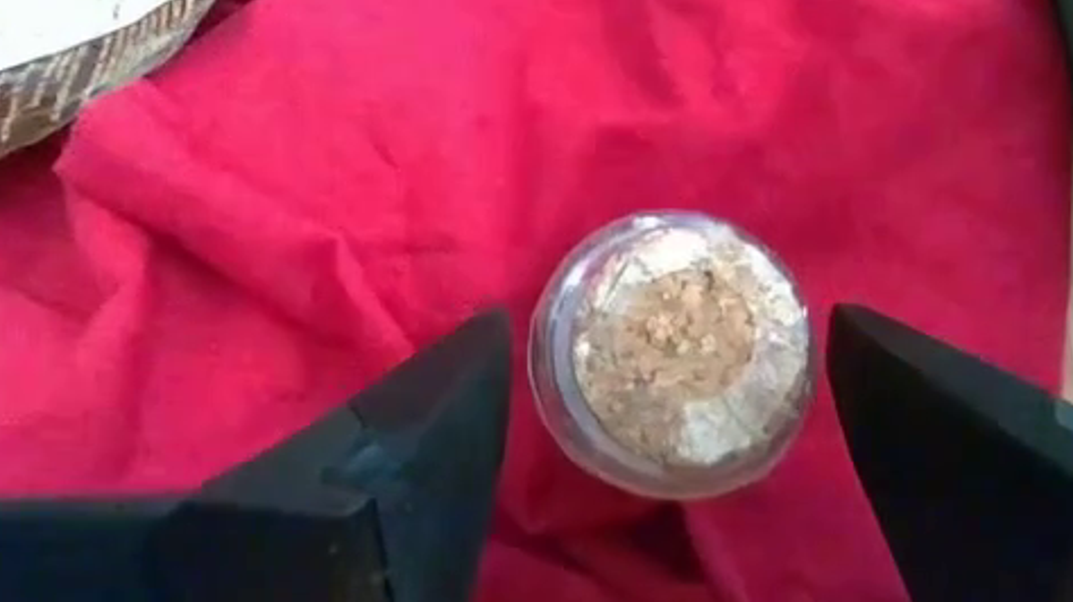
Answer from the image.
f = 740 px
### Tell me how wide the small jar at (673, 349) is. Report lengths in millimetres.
40 mm.

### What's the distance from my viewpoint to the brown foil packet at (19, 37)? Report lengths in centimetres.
16.3 cm.

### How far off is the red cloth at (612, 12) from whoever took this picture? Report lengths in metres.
0.165 m.

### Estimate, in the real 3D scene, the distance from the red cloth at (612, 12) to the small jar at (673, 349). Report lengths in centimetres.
9.2 cm.

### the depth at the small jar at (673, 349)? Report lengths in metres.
0.098 m.

